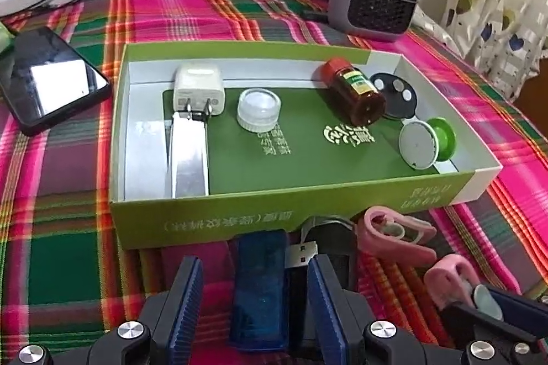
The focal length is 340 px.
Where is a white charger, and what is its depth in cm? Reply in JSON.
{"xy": [196, 84], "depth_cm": 21.1}
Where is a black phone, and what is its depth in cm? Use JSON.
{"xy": [46, 84], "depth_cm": 21.7}
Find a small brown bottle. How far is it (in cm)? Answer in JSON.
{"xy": [353, 96], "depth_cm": 22.9}
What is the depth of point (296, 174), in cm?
20.1
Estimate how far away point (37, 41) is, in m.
0.26
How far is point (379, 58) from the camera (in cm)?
27.7
